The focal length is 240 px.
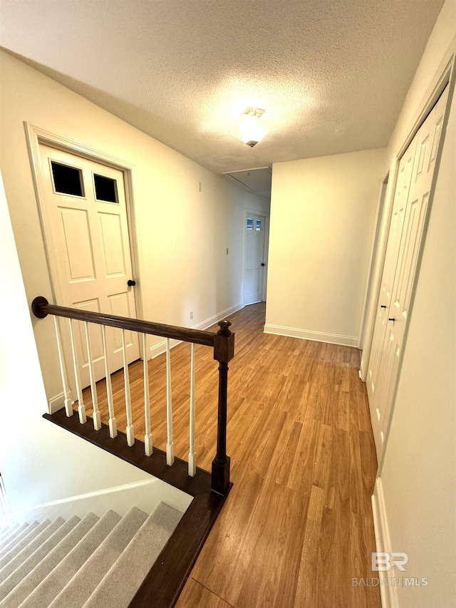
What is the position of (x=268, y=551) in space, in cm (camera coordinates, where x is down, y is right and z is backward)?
(116, 19, -112)

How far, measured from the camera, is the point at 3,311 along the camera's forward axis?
1815 millimetres

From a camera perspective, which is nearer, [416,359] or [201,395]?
[416,359]

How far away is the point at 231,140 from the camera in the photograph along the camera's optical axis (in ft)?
8.58

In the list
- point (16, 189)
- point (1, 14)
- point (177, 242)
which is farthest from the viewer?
point (177, 242)

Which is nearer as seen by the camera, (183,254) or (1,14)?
(1,14)

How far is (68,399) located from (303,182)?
3555 millimetres

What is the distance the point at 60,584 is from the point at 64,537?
481mm

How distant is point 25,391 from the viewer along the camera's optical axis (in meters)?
1.97

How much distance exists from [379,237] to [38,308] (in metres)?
3.28

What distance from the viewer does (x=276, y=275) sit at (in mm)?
3643

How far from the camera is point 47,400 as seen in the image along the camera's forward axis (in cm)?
191

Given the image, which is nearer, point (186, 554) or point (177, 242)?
point (186, 554)

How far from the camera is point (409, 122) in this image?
5.25ft

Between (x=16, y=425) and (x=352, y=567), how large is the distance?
2605 millimetres

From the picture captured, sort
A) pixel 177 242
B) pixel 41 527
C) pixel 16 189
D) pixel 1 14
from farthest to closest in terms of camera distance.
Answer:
pixel 177 242 > pixel 41 527 > pixel 16 189 > pixel 1 14

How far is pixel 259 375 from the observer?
2604 millimetres

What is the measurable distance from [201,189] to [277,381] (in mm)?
2896

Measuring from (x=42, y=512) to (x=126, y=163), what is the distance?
330 cm

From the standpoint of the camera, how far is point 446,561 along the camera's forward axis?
0.59m

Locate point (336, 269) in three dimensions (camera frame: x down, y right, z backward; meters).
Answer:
(-0.47, 1.48, -3.26)

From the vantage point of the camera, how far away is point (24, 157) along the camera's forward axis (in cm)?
162

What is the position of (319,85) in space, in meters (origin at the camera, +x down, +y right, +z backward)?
(-1.58, 0.66, -1.73)
